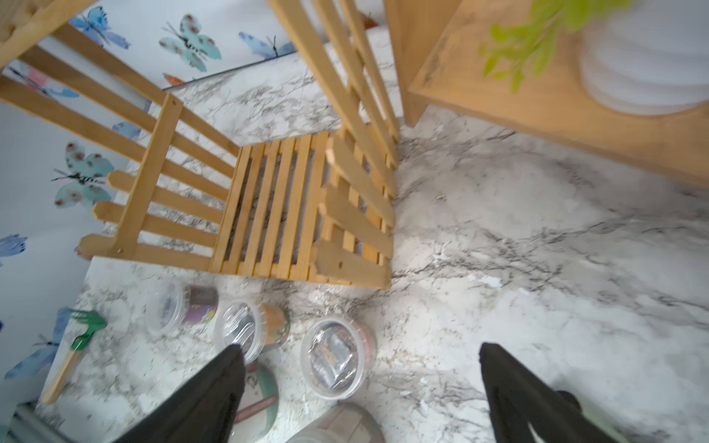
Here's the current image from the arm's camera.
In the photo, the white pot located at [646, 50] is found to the right of the gripper.
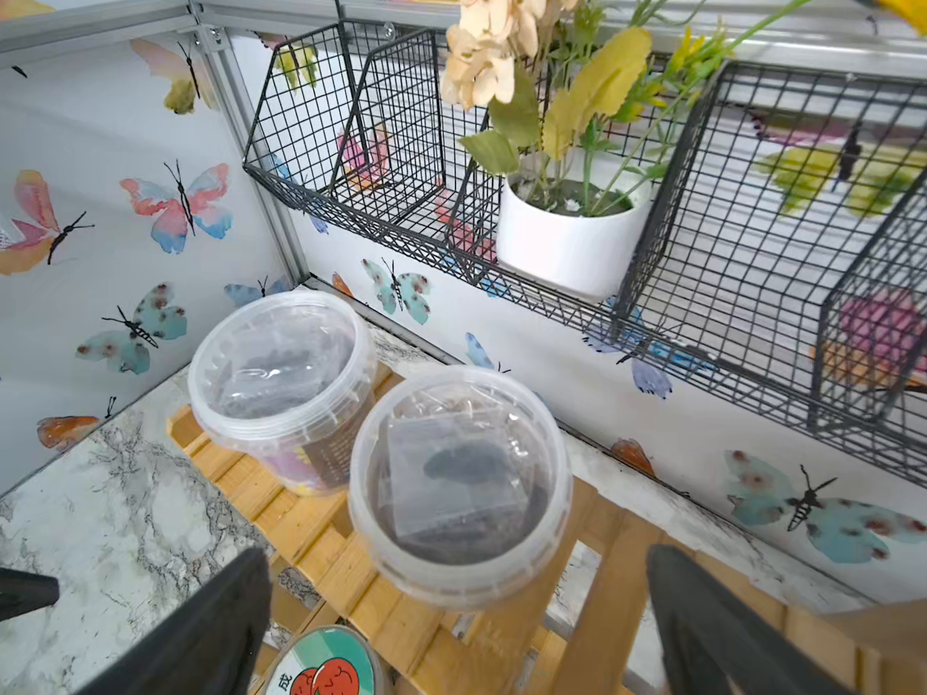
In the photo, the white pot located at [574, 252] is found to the right of the gripper.
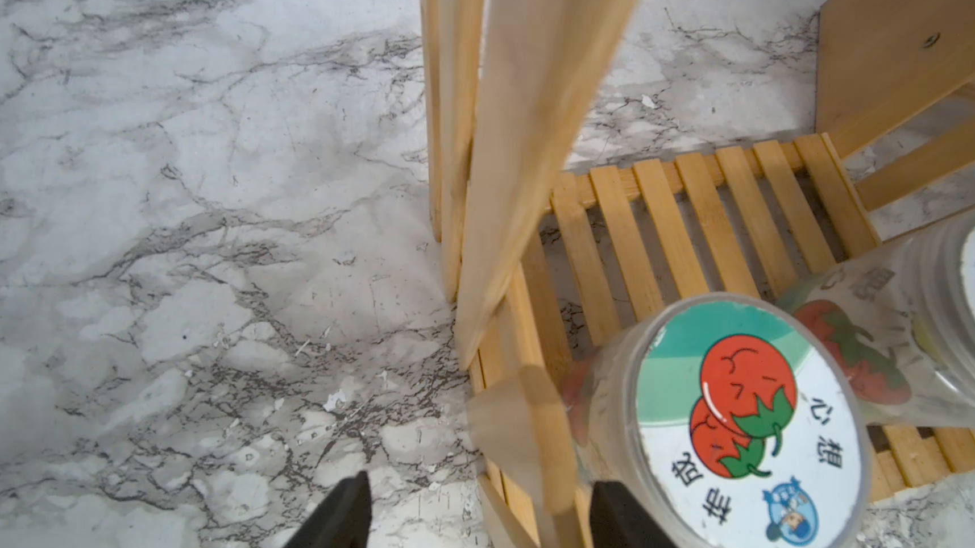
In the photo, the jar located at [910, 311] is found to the right of the gripper.
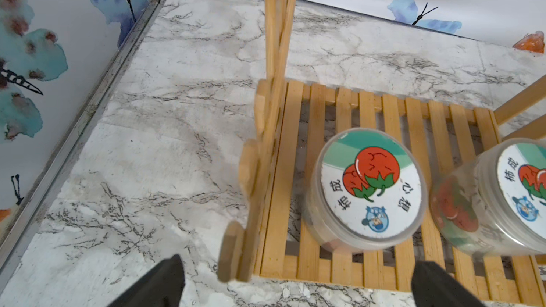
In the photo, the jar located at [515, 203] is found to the right of the gripper.
